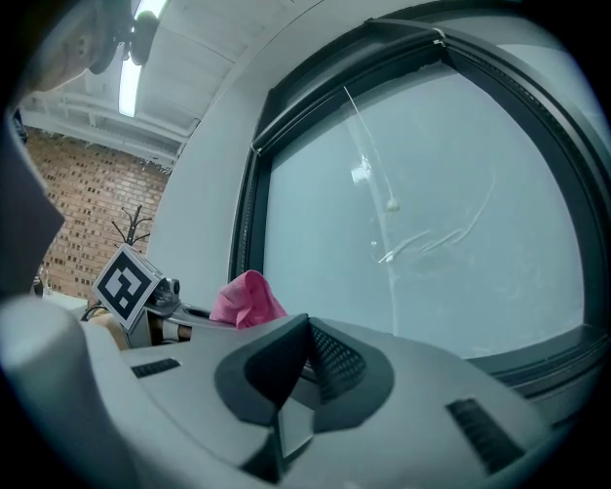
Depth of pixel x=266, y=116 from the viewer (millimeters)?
The camera is 684 millimeters from pixel x=266, y=116.
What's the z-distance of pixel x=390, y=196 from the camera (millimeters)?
Its depth is about 262 millimeters.
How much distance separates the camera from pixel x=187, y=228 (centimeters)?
I'd say 40.3 centimeters.
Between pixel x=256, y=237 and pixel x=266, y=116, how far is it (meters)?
Straight line: 0.748 meters.
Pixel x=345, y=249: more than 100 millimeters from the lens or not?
yes
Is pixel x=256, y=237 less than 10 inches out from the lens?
no
